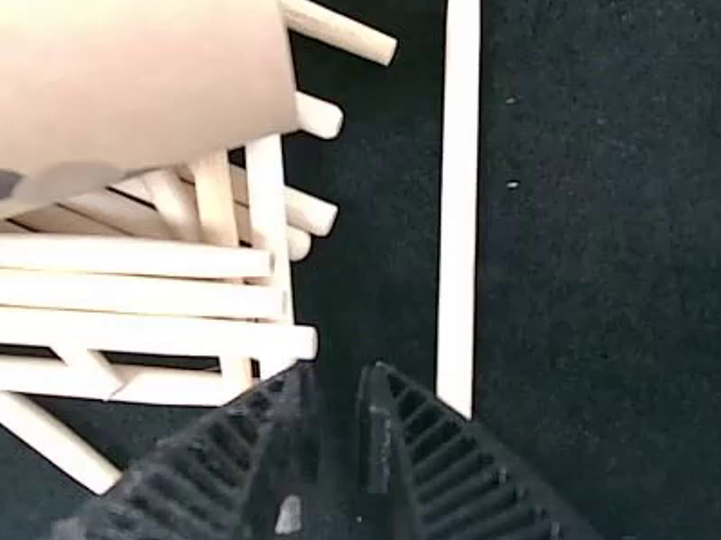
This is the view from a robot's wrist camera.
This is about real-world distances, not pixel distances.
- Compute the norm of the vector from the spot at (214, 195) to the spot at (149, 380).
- Approx. 3.4 cm
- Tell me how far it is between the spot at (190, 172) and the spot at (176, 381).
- Approx. 3.6 cm
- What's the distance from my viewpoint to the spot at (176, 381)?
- Approx. 13.9 cm
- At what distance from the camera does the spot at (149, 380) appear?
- Approx. 13.9 cm
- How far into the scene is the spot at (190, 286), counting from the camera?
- Approx. 12.9 cm
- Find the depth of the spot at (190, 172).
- Approx. 13.8 cm
